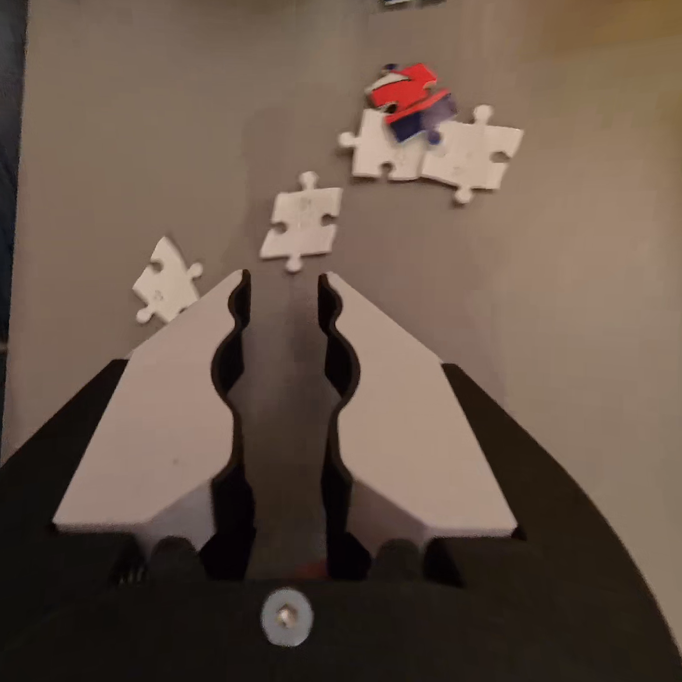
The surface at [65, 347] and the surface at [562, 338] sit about 200 mm from each other.
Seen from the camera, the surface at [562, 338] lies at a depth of 160 mm.
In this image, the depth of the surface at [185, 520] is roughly 66 mm.
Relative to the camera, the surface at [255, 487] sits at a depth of 166 mm.
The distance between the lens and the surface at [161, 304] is 176 mm.
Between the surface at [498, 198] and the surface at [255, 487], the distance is 142 mm.
